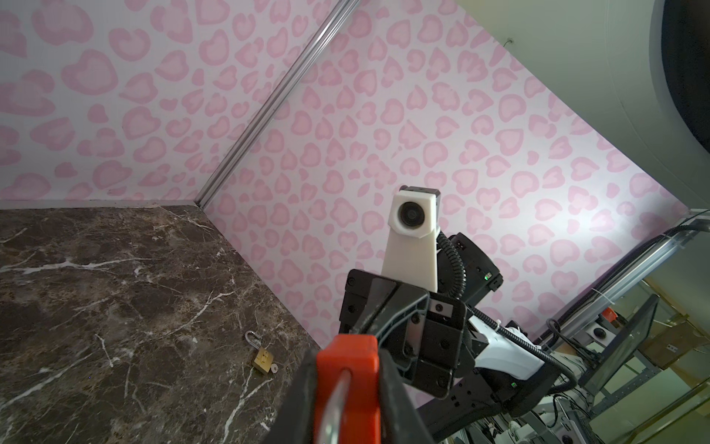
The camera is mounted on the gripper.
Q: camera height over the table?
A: around 43.8 centimetres
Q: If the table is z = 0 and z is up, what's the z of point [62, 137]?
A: around 11.9 centimetres
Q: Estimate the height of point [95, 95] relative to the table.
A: around 20.8 centimetres
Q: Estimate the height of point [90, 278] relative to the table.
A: around 0.0 centimetres
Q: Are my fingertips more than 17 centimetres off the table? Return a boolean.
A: true
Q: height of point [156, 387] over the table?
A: around 0.0 centimetres
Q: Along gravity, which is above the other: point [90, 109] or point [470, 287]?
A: point [470, 287]
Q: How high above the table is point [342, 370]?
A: around 39.0 centimetres
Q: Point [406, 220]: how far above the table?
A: around 43.5 centimetres
